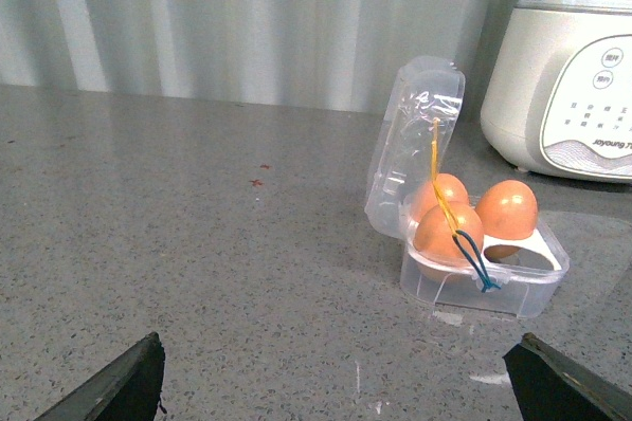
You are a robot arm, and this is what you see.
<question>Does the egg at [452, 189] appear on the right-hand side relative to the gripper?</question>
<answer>yes</answer>
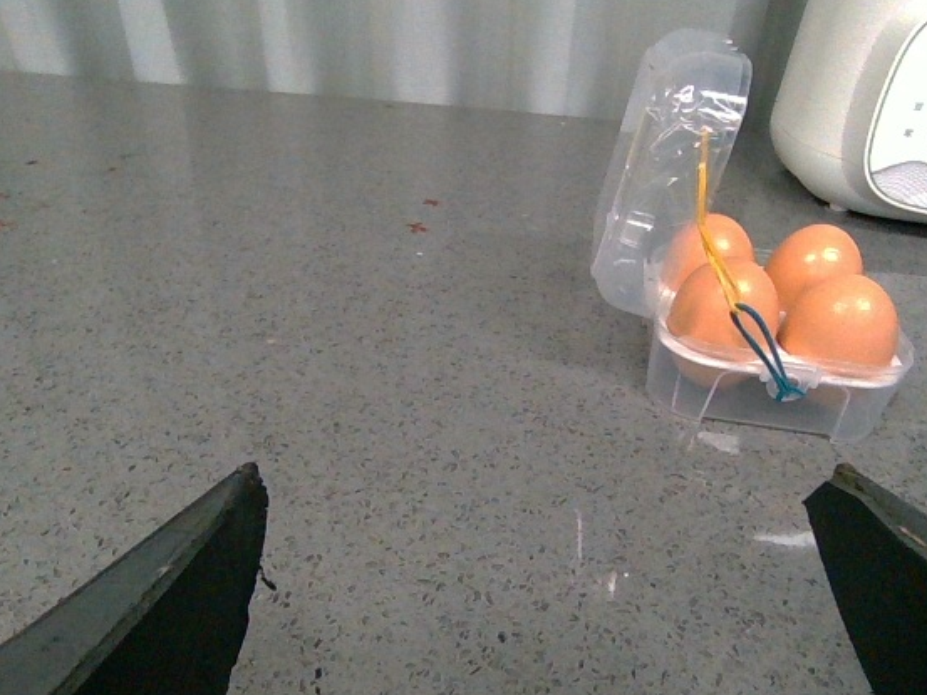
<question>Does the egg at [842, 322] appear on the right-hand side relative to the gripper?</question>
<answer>yes</answer>
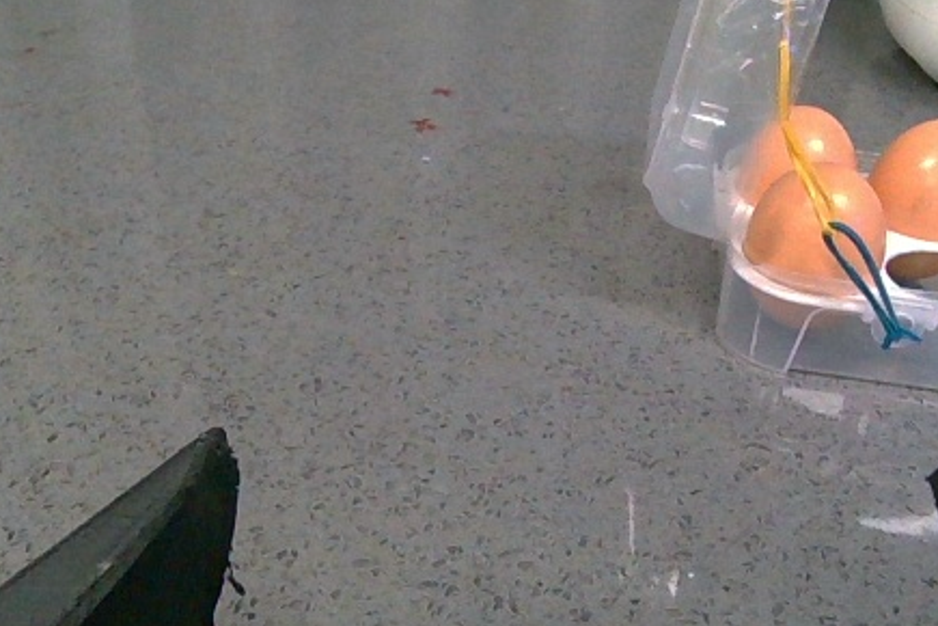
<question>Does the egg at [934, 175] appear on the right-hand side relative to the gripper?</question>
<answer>yes</answer>
